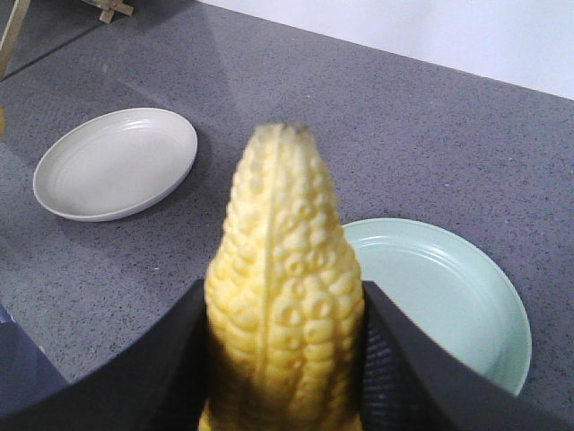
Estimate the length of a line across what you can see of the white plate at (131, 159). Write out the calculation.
True size ~ 20.7 cm
Endpoints: (34, 192), (198, 138)
Size in pixels = sqrt((198 - 34)**2 + (192 - 138)**2) = 173 px
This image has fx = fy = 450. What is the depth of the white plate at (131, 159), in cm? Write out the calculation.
Depth = focal length * true size / size in pixels = 450 * 20.7 / 173 = 53.8 cm
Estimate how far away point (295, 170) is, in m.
0.09
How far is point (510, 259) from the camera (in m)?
0.42
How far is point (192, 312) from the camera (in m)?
0.10
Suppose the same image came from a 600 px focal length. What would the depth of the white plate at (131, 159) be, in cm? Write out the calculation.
Depth = focal length * true size / size in pixels = 600 * 20.7 / 173 = 71.8 cm
